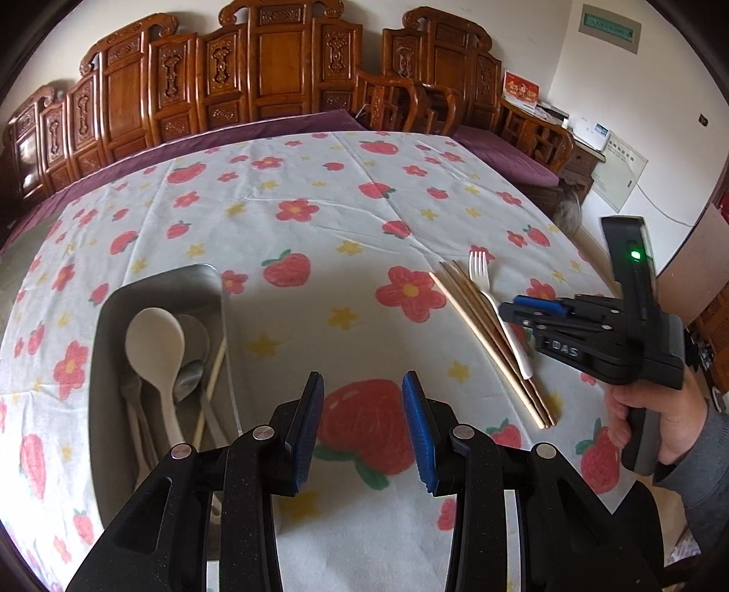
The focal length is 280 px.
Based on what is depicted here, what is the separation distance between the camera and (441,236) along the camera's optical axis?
13.20 inches

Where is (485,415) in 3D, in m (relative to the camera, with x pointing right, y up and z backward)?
(0.100, -0.087, -0.204)

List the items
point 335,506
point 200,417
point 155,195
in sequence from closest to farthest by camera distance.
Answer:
point 335,506
point 200,417
point 155,195

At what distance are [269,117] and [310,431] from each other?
1.25m

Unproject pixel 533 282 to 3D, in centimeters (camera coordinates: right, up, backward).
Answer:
(21.6, 3.5, -31.0)

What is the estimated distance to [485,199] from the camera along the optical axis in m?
0.42

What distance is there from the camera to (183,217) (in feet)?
1.03

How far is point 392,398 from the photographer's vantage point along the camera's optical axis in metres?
0.21

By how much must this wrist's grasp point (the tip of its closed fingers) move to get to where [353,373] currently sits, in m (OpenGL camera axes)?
(-0.008, -0.015, -0.086)

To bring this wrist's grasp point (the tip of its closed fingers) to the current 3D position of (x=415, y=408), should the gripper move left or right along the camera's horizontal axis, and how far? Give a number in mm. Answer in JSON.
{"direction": "right", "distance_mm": 19}

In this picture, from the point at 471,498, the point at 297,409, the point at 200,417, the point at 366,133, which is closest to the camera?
the point at 471,498

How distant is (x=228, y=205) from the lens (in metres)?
0.33

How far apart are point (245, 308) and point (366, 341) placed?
11.4 cm

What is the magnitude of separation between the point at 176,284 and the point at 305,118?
3.331 ft

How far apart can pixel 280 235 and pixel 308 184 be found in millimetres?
124

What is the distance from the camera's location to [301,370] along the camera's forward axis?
212mm

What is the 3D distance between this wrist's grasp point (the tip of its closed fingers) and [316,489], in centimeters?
9.7

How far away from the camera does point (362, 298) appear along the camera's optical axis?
10.31 inches

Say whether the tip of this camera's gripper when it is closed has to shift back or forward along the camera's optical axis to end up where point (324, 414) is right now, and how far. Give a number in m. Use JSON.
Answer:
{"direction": "forward", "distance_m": 0.064}

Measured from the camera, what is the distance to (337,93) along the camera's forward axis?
0.93 meters

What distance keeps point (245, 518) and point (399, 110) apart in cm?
94.3

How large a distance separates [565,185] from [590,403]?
1.54m

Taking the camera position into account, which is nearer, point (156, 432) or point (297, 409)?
point (297, 409)

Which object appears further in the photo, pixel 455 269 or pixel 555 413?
pixel 455 269

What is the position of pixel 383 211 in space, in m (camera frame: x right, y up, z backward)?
(0.025, 0.130, -0.353)

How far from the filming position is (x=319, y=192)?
0.37 m

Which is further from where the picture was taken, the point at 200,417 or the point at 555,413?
the point at 555,413
